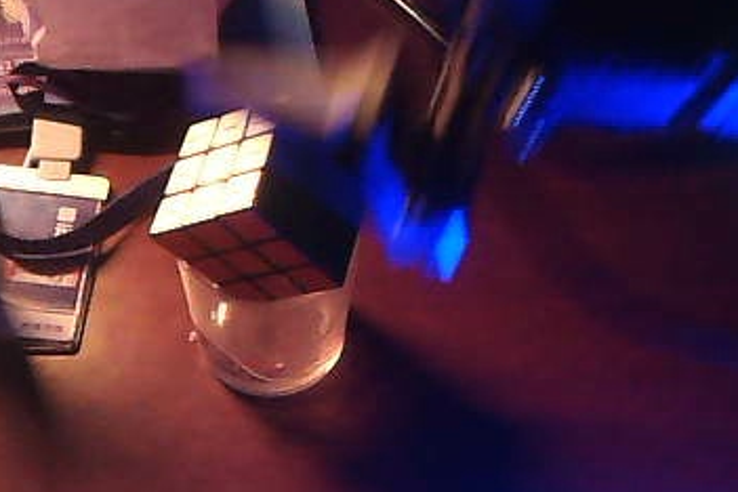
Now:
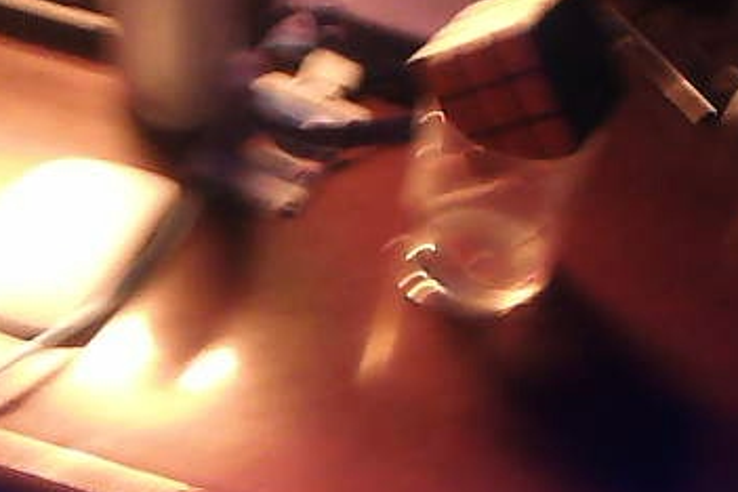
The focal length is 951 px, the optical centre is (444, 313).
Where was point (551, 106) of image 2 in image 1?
[299, 259]
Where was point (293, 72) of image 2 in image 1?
[15, 158]
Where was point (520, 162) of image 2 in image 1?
[285, 297]
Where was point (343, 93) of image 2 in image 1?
[73, 168]
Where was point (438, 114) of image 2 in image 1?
[187, 267]
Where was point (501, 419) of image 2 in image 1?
out of view
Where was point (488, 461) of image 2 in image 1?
out of view
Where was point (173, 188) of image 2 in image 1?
out of view
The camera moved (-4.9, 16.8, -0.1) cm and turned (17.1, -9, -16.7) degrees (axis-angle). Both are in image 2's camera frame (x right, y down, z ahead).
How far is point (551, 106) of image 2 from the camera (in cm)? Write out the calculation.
Same point in image 1: (299, 259)
Lens distortion: small
Without the rotation = (299, 259) rotated by (-17.1, 9, 16.7) degrees = (427, 524)
Disparity in y = 524 - 106 = 418 px
Pixels from centre = 524 - 313 = 211 px
Depth = (focal length * move down - pixels from centre * move ahead) / disparity = (951 * 16.8 - 211 * (-0.1)) / 418 = (15976.8 - (-21.1)) / 418 = 15997.9 / 418 = 38.3 cm
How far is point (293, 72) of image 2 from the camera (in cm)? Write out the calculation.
Same point in image 1: (15, 158)
Lens distortion: small
Without the rotation = (15, 158) rotated by (-17.1, 9, 16.7) degrees = (207, 353)
Disparity in y = 353 - 72 = 281 px
Pixels from centre = 353 - 313 = 40 px
Depth = (focal length * move down - pixels from centre * move ahead) / disparity = (951 * 16.8 - 40 * (-0.1)) / 281 = (15976.8 - (-4)) / 281 = 15980.8 / 281 = 56.9 cm
